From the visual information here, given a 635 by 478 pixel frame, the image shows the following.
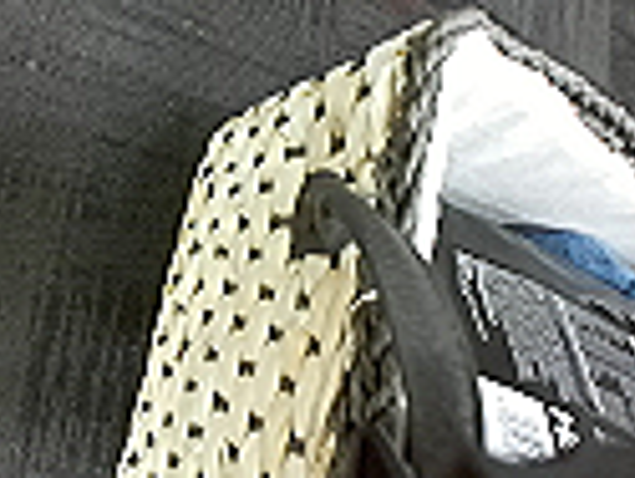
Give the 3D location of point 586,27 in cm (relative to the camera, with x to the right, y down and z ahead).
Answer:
(32.5, -25.4, 55.9)

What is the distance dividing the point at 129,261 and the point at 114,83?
0.337ft

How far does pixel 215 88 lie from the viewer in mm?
295

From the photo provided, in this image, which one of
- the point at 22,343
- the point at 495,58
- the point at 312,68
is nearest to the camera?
the point at 495,58

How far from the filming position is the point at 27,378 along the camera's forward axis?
228 millimetres

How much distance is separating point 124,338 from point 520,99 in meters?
0.235

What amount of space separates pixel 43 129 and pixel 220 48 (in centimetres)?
12.2

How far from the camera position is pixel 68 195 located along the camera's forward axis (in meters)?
0.244

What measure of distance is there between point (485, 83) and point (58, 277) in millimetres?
227

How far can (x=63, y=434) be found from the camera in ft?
0.774

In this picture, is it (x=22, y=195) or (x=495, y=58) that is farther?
(x=22, y=195)

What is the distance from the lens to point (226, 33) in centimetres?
30.3

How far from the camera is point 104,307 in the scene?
25.0cm

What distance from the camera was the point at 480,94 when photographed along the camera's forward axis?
188mm

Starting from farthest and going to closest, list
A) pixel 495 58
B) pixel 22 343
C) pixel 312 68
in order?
pixel 312 68 → pixel 22 343 → pixel 495 58

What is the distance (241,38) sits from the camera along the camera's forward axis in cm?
30.9

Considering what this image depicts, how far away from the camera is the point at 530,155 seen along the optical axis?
0.232 meters

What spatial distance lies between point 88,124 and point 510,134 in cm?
22.2

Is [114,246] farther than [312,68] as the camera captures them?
No

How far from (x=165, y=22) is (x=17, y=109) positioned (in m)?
0.101

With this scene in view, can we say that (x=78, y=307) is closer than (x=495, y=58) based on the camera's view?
No

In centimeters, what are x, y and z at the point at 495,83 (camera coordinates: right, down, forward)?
(7.1, -6.2, 18.4)

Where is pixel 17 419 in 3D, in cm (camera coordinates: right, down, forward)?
(-15.2, 9.2, 22.5)
